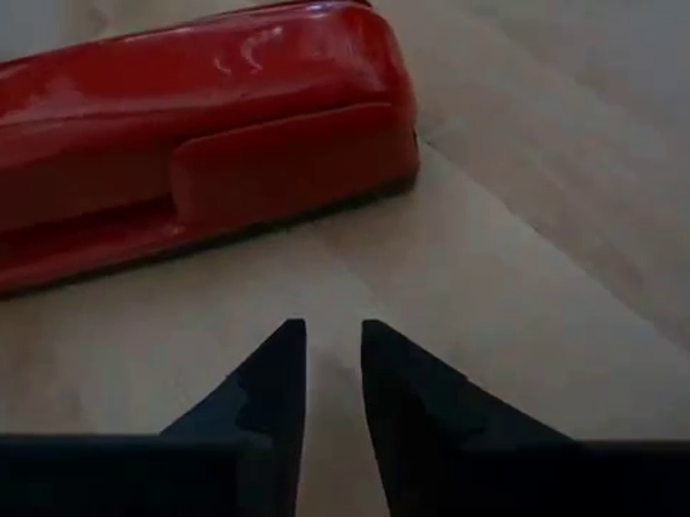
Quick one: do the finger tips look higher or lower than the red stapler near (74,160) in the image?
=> Lower
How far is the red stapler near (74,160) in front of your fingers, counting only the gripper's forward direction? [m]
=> 0.017
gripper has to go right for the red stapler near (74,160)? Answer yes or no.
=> No
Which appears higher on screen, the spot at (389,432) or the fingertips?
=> The fingertips
